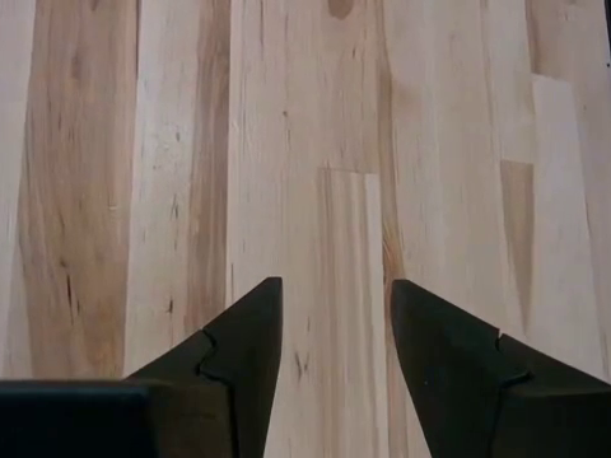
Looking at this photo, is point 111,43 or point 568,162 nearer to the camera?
point 111,43

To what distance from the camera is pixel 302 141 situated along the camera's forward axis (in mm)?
228

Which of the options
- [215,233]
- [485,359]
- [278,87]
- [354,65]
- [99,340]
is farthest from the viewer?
[354,65]

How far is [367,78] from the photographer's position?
25.0cm

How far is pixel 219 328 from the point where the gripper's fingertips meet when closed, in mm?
42

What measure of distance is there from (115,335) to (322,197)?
123 mm

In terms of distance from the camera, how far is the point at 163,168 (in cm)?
19.9

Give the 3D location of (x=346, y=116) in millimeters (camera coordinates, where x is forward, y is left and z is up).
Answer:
(241, -24, 66)

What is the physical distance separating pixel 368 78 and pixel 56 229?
0.188 metres

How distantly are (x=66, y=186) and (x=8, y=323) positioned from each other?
0.203ft

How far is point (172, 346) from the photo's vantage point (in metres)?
0.189

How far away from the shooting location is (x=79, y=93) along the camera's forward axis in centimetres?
18.9

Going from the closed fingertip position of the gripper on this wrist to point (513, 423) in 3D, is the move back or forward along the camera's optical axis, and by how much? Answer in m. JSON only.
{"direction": "back", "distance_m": 0.053}

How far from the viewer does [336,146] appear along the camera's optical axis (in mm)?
235

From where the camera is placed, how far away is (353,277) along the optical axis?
0.228m

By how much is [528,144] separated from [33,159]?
303mm

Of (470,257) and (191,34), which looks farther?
(470,257)

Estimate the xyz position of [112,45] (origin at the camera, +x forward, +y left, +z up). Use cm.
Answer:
(19.8, 9.3, 8.9)

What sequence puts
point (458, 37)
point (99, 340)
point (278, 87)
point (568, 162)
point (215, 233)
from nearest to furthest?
point (99, 340), point (215, 233), point (278, 87), point (458, 37), point (568, 162)

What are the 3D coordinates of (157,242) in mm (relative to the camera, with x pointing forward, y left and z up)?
(193, 70, -6)

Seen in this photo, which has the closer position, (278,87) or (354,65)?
(278,87)

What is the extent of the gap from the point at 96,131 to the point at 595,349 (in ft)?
1.135

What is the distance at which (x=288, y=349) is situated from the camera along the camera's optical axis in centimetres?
20.9

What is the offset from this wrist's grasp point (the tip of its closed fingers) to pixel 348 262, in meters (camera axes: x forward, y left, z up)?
(0.118, -0.014, 0.002)

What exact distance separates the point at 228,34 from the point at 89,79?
0.245ft

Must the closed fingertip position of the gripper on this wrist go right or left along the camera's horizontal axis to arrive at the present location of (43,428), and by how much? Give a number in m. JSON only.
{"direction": "left", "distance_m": 0.032}

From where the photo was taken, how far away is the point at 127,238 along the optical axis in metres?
0.188
